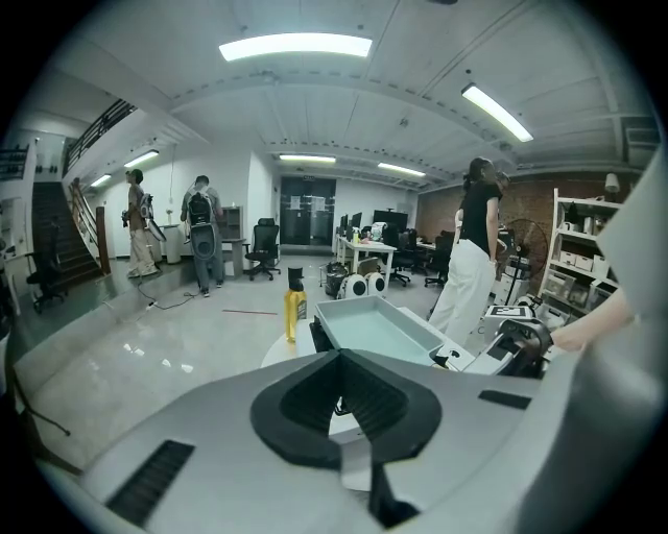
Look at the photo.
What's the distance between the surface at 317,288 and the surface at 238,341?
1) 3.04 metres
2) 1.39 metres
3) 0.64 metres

2

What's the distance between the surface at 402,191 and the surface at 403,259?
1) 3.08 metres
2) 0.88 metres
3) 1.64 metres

1

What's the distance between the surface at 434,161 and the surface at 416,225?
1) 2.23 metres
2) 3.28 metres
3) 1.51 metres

1

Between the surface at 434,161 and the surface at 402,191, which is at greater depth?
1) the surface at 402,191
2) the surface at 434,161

1

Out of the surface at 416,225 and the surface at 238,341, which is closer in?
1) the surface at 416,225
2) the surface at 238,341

2

